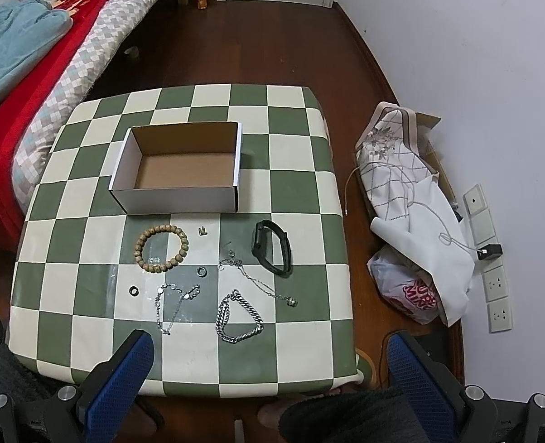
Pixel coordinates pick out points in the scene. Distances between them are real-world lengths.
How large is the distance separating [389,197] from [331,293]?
50.1 centimetres

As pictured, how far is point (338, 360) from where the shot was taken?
33.4 centimetres

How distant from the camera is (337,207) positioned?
0.437 meters

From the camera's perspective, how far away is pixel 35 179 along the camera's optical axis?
430 mm

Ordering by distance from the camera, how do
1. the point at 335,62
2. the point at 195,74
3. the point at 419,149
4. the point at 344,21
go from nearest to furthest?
1. the point at 419,149
2. the point at 195,74
3. the point at 335,62
4. the point at 344,21

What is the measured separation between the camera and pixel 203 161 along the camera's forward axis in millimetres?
447

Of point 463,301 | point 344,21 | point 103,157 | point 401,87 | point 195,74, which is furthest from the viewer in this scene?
point 344,21

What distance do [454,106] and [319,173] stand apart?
726 millimetres

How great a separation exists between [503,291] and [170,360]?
81.9cm

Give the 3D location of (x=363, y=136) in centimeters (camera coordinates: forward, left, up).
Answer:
(86.2, -29.8, 28.6)

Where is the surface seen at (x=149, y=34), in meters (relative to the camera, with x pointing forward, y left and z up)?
(1.438, 0.811, 1.288)

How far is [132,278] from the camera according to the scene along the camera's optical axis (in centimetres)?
35.4

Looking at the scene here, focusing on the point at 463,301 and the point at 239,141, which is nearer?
the point at 239,141

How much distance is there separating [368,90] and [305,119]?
1049mm

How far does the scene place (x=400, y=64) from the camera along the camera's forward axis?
1.092m

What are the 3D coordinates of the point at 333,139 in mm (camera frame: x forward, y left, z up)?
(1109, -252, 345)

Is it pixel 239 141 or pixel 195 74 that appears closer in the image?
pixel 239 141

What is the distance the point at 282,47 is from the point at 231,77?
44.1cm

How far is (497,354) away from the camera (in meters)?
0.535

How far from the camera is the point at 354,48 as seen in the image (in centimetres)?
152.0

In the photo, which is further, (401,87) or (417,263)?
(401,87)

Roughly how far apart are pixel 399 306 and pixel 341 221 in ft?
1.593

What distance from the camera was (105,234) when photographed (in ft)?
1.237
